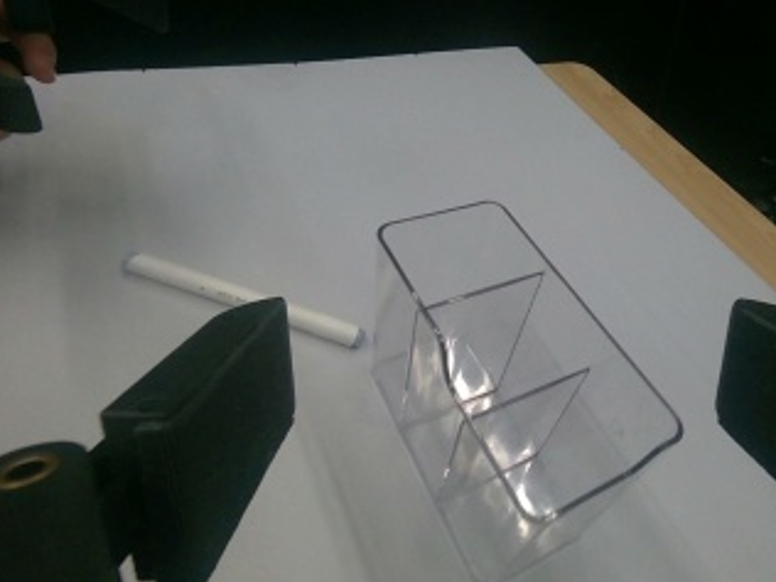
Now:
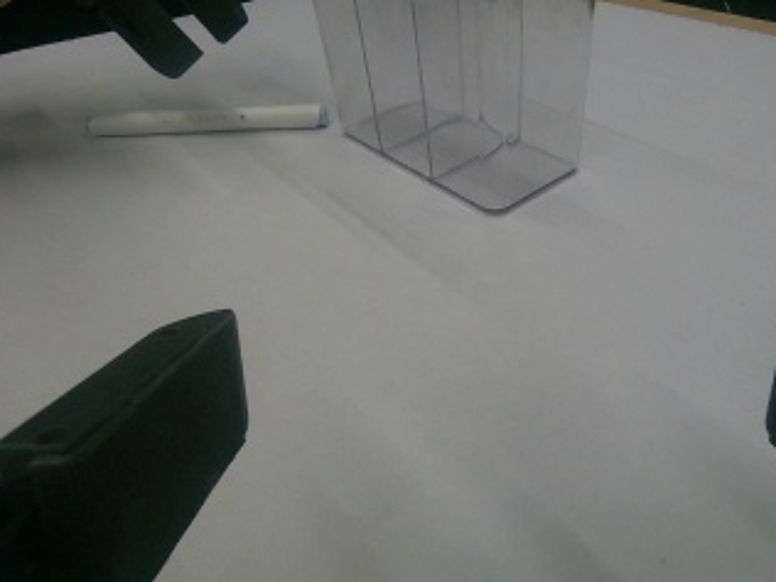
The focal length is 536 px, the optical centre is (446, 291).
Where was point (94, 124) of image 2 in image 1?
[134, 262]
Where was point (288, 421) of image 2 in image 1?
out of view
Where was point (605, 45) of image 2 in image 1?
[670, 298]
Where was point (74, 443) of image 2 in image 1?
on the gripper
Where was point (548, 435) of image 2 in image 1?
out of view
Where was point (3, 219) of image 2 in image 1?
[14, 397]
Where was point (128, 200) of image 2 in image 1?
hidden
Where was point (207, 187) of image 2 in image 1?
hidden
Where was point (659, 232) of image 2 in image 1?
out of view
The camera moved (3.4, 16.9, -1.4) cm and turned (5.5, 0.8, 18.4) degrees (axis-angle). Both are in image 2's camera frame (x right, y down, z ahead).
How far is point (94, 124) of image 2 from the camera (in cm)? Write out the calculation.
Match in image 1: (134, 262)
Lens distortion: small
Corrected for the turn = (134, 262) rotated by (-5.5, -0.8, -18.4) degrees = (137, 415)
Disparity in y = 415 - 124 = 291 px
Pixels from centre = 415 - 291 = 124 px
Depth = (focal length * move down - pixels from centre * move ahead) / disparity = (536 * 16.9 - 124 * (-1.4)) / 291 = (9058.4 - (-173.6)) / 291 = 9232 / 291 = 31.7 cm
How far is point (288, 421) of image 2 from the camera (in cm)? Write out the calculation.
Match in image 1: out of view, so can't triangulate
Estimated depth ≈ 15.8 cm
